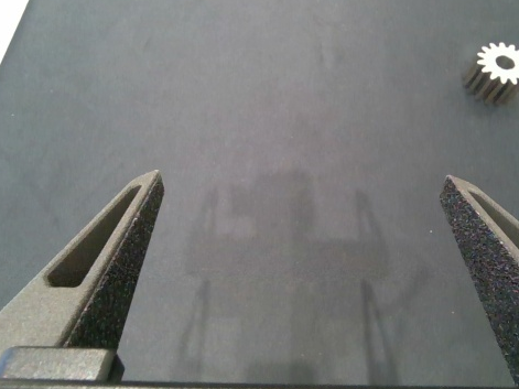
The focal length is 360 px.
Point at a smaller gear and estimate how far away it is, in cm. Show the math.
Position in the image: (496, 77)
Opposite edges: (477, 55), (518, 90)
Size in the image = sqrt((518 - 477)^2 + (90 - 55)^2) = 54 px
True size ≈ 4.2 cm
Distance = focal length * true size / size in the image = 360 * 4.2 / 54 = 28.0 cm
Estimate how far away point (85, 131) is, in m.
0.282
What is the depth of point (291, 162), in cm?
27.1
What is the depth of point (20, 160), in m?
0.272
